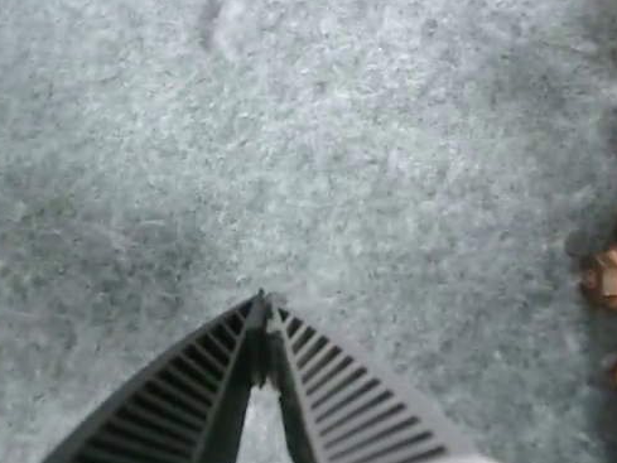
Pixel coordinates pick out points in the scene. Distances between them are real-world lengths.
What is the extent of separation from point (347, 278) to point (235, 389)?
0.254ft

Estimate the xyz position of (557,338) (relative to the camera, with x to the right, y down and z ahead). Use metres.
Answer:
(0.075, 0.032, 0.175)

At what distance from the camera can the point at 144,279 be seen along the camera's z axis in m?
0.182

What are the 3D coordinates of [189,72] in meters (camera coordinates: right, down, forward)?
(-0.042, -0.057, 0.202)

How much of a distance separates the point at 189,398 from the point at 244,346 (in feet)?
0.067

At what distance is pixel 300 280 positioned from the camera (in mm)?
181

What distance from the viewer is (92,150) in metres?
0.194

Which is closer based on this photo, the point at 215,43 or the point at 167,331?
the point at 167,331

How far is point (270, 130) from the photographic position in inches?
7.67

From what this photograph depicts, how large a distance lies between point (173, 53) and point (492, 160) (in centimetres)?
11.7

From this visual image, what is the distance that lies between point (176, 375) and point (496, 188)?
0.416ft

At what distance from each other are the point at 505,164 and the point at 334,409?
0.124 m

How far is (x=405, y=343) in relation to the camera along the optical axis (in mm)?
175

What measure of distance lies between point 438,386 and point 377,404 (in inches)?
3.30

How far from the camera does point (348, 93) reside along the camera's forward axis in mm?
198

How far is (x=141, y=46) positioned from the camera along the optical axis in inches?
8.07

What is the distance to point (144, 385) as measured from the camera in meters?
0.099

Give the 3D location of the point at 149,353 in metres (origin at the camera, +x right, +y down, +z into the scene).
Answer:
(-0.050, 0.038, 0.176)

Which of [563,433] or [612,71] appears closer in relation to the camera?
[563,433]

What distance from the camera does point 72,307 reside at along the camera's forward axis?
18.0 cm
